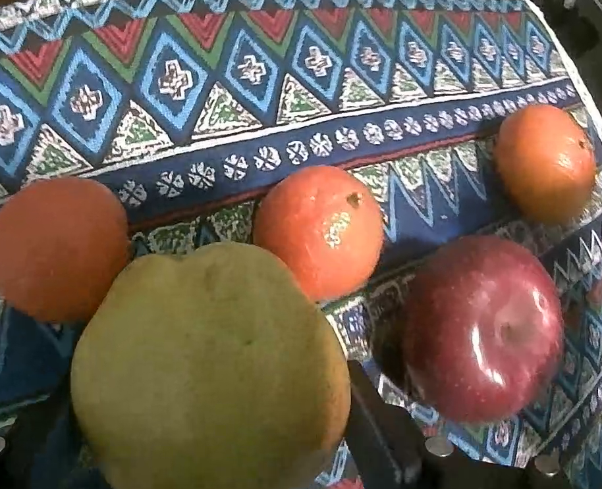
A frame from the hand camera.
1. From the camera's point of view, which is nearer: the surface at (182, 482) or the surface at (517, 43)? Reply in plain English.
The surface at (182, 482) is the nearer one.
2. quick check: the surface at (216, 103) or the surface at (325, 374) closer to cam? Reply in plain English.
Pretty sure it's the surface at (325, 374).
3. Along the viewing direction, how far away is the surface at (116, 14) in cm? Reply in plain English.
I'd say 13.1 centimetres.
4. Which is nearer to us in this shot, the surface at (297, 241) or the surface at (369, 368)? Reply in plain English.
The nearer one is the surface at (297, 241).
5. Report the point-to-point distance between the surface at (216, 103) and the surface at (116, 14). Measure in cm. Reply in plain English.
~5.7 centimetres
